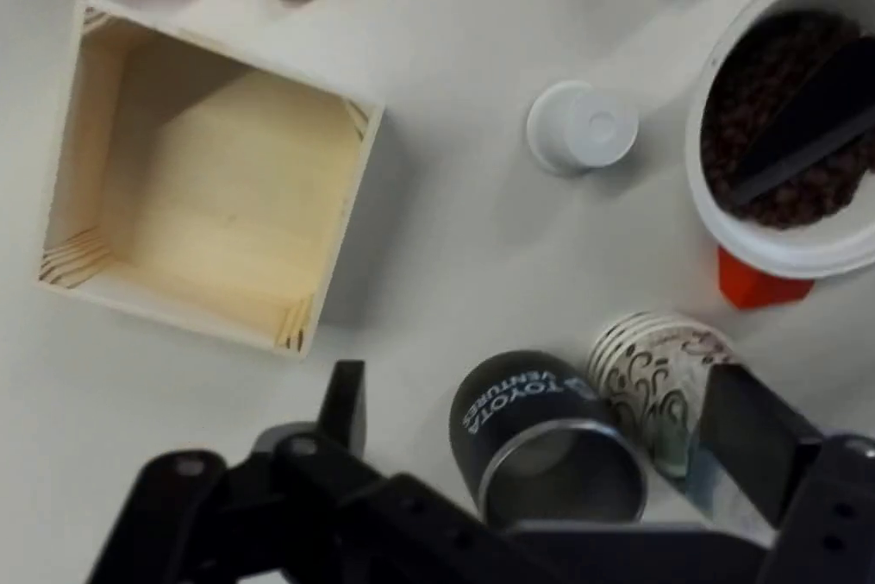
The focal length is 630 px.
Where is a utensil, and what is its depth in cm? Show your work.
Position in the image: (855, 91)
Endpoints: (822, 66), (864, 133)
Apparent size = sqrt((864 - 822)**2 + (133 - 66)**2) = 79 px
Physical size ~ 4.3 cm
Distance from the camera = focal length * physical size / apparent size = 630 * 4.3 / 79 = 34.3 cm
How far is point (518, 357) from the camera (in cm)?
35.1
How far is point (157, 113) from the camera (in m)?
0.331
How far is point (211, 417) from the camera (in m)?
0.388
